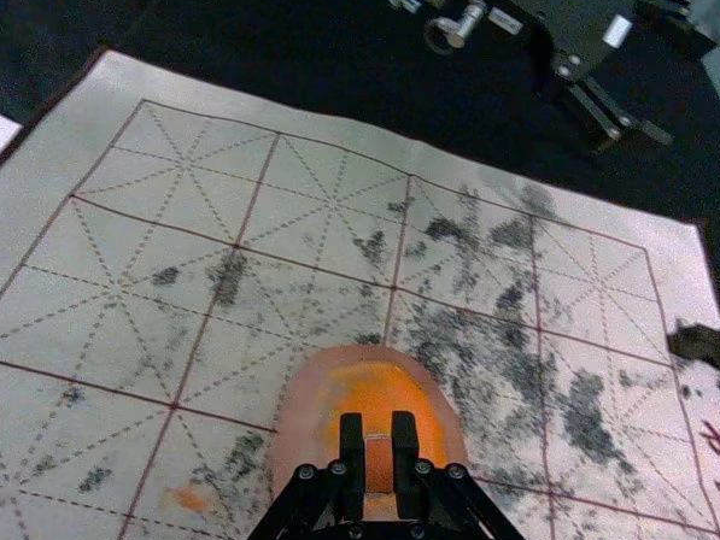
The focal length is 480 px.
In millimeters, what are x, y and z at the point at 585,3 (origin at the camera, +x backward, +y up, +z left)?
(-260, 146, -123)

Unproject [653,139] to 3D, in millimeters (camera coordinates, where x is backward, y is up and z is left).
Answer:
(-252, 69, -155)

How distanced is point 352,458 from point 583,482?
176 millimetres

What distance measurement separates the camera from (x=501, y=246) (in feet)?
1.107

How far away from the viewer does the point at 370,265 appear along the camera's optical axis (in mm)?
300

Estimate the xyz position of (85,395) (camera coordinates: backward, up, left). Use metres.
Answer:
(-0.221, -0.060, 0.131)

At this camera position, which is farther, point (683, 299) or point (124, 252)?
point (683, 299)

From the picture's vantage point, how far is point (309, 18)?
431 millimetres

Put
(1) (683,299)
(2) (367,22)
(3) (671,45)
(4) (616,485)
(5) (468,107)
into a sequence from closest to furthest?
(4) (616,485), (3) (671,45), (1) (683,299), (5) (468,107), (2) (367,22)

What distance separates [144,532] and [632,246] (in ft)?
1.225

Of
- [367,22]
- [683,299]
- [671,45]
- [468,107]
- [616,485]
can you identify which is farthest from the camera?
[367,22]

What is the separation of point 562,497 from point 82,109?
0.377m

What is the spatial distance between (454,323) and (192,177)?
19.0 centimetres

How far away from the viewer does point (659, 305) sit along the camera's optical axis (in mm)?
344

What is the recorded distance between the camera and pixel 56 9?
0.716 meters

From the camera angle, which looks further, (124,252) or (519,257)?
(519,257)

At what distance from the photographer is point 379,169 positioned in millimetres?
347

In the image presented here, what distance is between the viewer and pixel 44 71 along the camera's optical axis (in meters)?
0.772

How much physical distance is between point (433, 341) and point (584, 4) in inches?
8.07

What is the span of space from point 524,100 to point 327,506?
0.418m

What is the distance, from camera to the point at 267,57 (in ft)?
1.271

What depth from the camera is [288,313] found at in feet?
0.884

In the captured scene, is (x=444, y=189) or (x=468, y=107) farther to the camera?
(x=468, y=107)
